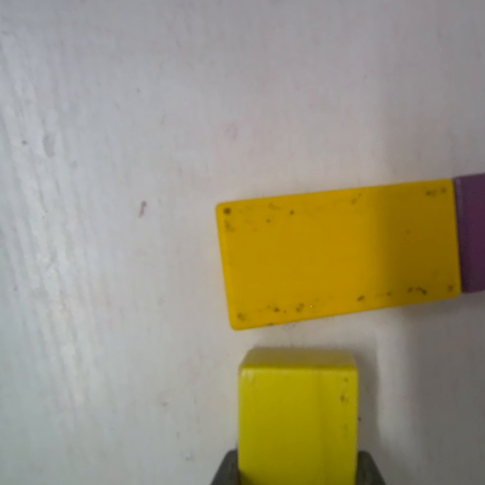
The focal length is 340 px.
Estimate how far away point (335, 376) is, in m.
0.083
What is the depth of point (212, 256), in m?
0.094
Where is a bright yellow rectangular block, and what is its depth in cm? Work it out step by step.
Location: (323, 254)
Edges: (223, 267), (457, 242)
Apparent size = √((457 − 223)² + (267 − 242)²) = 235 px
Real size ≈ 6.0 cm
Distance from the camera = focal length × real size / apparent size = 340 × 6.0 / 235 = 8.7 cm
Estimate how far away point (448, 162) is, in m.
0.101
